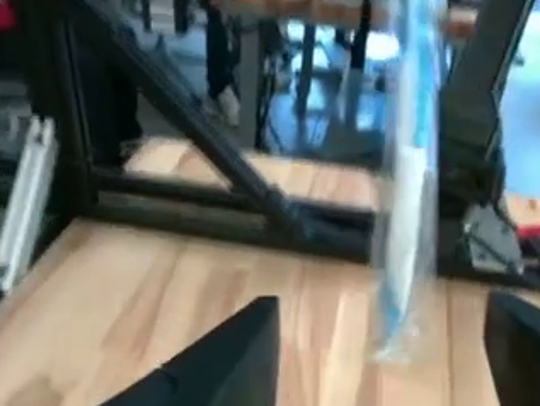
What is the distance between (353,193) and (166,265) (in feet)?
0.730

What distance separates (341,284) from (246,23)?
3.712ft

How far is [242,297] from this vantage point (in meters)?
0.488

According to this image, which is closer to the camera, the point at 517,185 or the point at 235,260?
the point at 235,260

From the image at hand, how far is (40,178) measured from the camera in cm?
51.8

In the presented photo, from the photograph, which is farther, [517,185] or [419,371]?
[517,185]

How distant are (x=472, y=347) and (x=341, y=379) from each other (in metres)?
0.118

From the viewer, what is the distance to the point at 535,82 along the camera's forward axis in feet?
10.368

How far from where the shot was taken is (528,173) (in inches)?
89.48

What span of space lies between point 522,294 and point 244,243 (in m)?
0.271

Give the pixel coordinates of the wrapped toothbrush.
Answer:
(404, 185)

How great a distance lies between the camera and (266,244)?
1.780 ft

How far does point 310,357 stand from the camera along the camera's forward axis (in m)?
0.433

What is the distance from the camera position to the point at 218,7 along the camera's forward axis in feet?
4.758

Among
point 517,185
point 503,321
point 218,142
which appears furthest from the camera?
point 517,185

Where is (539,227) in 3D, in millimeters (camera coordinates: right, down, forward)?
(287, 26, 556)

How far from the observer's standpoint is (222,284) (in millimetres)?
502

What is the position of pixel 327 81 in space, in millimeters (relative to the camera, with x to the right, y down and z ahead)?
(303, -614, 2816)
